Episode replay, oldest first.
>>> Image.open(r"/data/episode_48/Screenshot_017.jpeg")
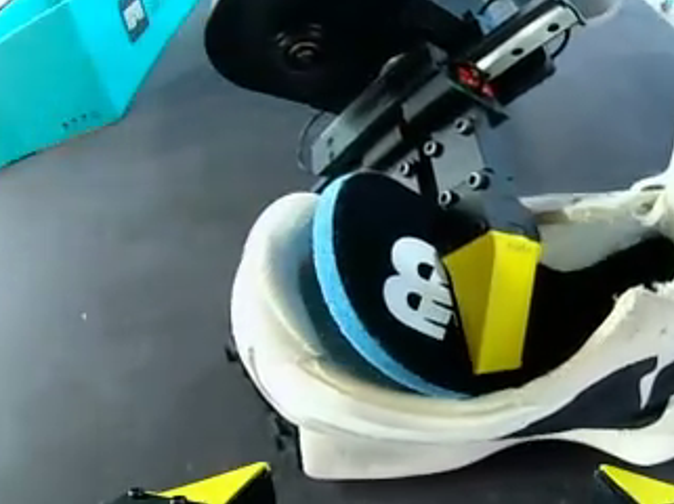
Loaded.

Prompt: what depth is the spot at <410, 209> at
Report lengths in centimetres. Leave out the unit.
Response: 13.2

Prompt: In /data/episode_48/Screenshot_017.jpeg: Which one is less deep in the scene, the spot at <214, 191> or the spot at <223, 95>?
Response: spot at <214, 191>

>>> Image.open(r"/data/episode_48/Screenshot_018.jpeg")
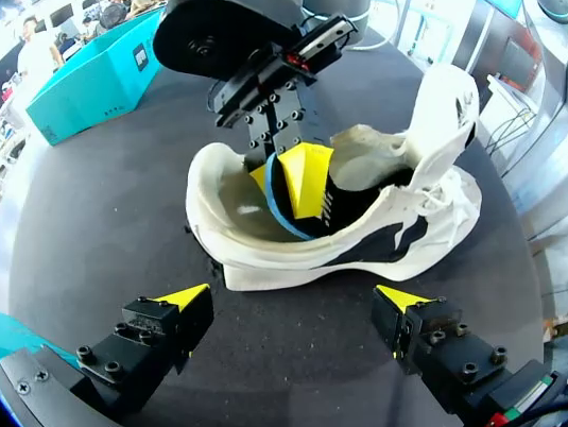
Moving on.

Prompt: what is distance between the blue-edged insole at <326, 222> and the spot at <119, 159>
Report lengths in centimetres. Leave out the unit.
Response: 31.5

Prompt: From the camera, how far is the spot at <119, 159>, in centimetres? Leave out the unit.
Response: 26.5

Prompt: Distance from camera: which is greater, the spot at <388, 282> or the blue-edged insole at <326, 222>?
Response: spot at <388, 282>

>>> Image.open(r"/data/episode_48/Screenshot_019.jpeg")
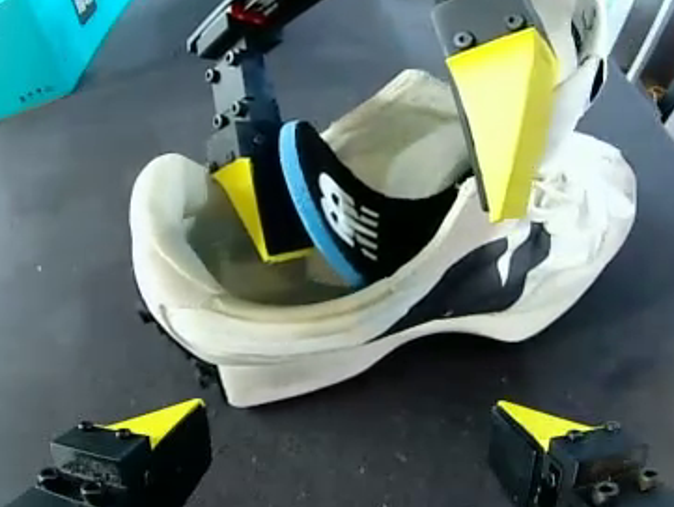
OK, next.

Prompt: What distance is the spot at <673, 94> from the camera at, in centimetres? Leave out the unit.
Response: 142.3

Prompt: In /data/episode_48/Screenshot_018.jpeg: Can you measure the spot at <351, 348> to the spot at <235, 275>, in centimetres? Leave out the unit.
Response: 12.1

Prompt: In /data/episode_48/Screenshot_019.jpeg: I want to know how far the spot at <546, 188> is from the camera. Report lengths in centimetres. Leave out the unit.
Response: 15.5

